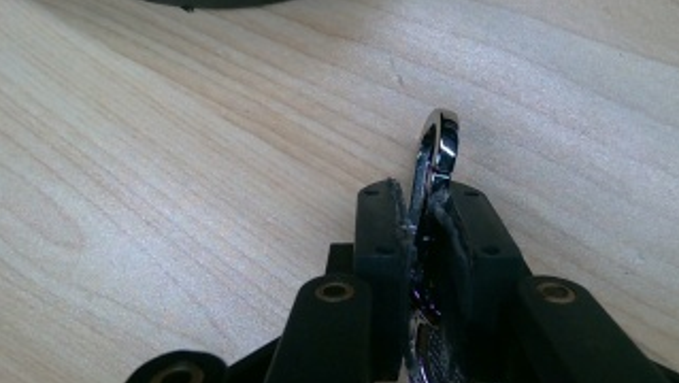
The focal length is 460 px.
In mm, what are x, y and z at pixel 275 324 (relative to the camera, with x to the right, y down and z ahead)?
(-16, 33, 117)

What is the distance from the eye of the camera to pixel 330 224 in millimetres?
117

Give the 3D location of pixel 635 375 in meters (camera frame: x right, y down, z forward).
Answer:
(0.036, 0.023, 0.053)

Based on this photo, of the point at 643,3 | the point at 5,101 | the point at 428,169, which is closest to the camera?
the point at 428,169

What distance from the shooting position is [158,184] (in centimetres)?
12.5

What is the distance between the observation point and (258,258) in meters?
0.119

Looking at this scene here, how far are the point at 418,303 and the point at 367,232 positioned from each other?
19 mm

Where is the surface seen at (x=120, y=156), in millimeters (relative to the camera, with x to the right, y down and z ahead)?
(-57, -9, 127)

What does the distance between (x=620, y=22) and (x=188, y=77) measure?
0.369 feet

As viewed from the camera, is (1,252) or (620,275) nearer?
(620,275)

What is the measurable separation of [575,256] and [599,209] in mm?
13

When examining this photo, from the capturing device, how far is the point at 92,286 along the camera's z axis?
12.4 cm

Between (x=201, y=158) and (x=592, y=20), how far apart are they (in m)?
0.107

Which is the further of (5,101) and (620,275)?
(5,101)

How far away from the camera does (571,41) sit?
11.4cm

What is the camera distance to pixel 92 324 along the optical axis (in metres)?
0.123

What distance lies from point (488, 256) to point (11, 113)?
0.427ft

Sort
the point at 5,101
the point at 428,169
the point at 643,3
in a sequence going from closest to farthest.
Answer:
the point at 428,169 < the point at 643,3 < the point at 5,101

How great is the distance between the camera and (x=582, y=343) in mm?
59

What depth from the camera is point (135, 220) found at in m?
0.124

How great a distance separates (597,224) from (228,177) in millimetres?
93

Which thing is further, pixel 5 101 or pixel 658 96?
pixel 5 101

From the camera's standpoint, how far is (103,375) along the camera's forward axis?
121 mm
